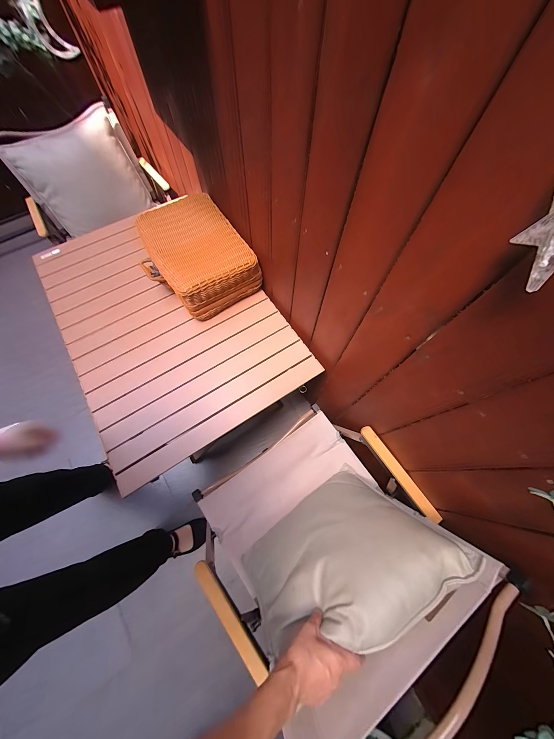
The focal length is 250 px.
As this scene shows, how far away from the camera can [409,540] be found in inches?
18.82

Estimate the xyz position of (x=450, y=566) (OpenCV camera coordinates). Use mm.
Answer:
(301, 342, 442)

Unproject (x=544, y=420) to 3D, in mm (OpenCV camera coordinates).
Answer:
(308, 59, 293)

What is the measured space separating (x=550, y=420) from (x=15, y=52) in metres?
1.692

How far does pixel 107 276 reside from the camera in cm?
82.9

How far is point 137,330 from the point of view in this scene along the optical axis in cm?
76.4

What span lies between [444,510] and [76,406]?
141.2 cm

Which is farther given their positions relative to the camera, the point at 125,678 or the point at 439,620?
the point at 125,678

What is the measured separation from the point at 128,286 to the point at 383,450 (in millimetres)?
916

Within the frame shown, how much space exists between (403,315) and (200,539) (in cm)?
101.5

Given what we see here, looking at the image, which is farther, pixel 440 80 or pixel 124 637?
pixel 124 637

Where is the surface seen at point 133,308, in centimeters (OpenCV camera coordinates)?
(-44.9, -19.0, 79.5)

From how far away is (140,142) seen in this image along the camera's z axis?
1.082 meters

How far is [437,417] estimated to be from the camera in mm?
451

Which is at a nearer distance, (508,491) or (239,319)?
(508,491)

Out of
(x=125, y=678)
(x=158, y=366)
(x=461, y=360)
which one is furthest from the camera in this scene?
(x=125, y=678)

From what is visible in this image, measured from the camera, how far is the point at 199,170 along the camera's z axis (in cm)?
74.7

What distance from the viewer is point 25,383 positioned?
3.768 feet

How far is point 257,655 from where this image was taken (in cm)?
52.2

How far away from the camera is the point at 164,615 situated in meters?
0.902

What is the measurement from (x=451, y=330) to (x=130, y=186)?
1.285 m

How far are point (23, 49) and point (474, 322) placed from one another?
5.099 ft

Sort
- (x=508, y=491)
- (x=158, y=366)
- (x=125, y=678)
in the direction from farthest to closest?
(x=125, y=678) > (x=158, y=366) > (x=508, y=491)
